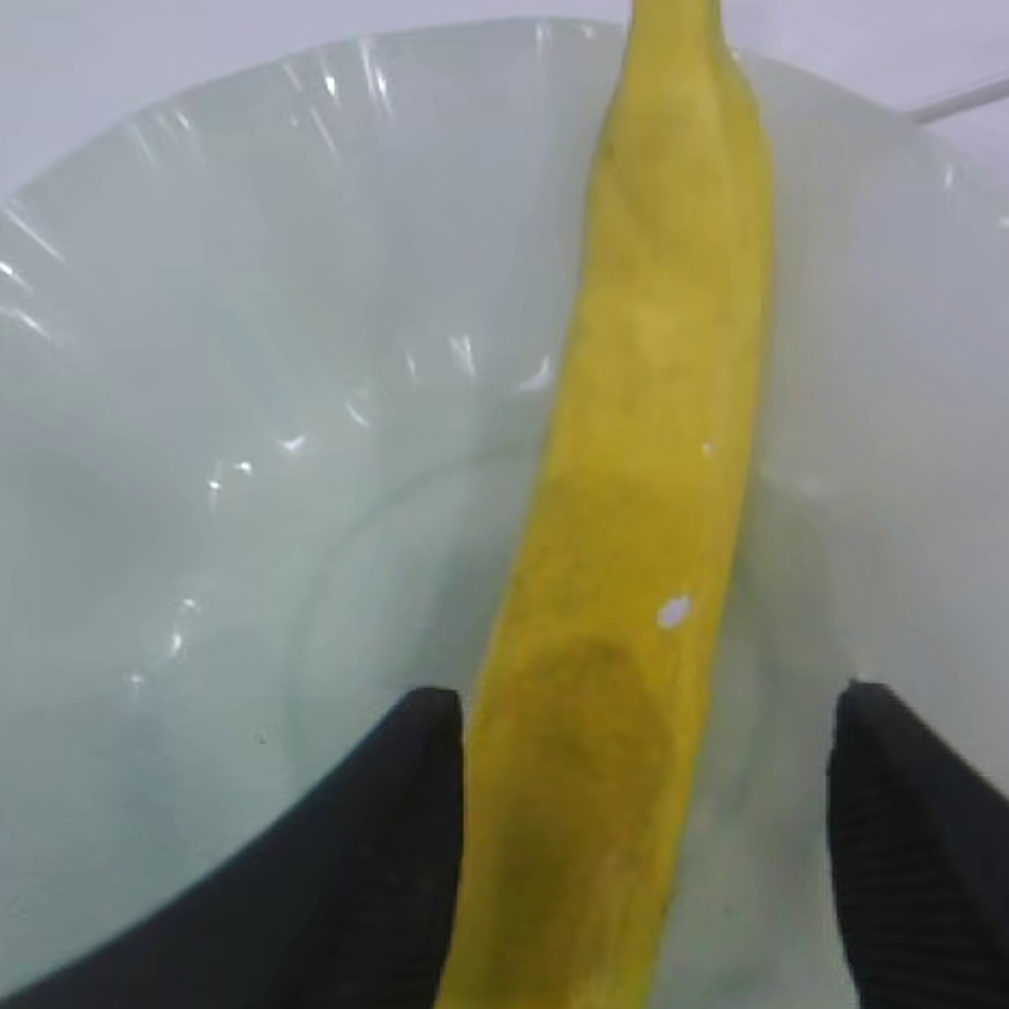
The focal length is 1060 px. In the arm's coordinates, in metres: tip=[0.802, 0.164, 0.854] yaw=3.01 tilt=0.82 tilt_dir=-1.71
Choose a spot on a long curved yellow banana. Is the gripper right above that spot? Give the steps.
Long curved yellow banana: pixel (637, 499)
Where the gripper would land: (642, 809)
Gap right in the picture ≈ -0.001 m
Gap up in the picture ≈ 0.047 m
Picture right, in the arm's axes = (cos(yaw), sin(yaw)) = (cos(3.01), sin(3.01)) = (-0.991, 0.131)
Picture up, in the arm's axes = (-sin(yaw), cos(yaw)) = (-0.131, -0.991)
Move = gap right · picture right + gap up · picture up = -0.001 · (-0.991, 0.131) + 0.047 · (-0.131, -0.991) = (-0.005, -0.047) m
Target = tip + move = (0.802, 0.164) + (-0.005, -0.047) = (0.797, 0.117) m
Length of the move = √((-0.005)² + (-0.047)²) = 0.047 m
Lined up (within 0.02 m)? 0.047 ≥ 0.02, so no
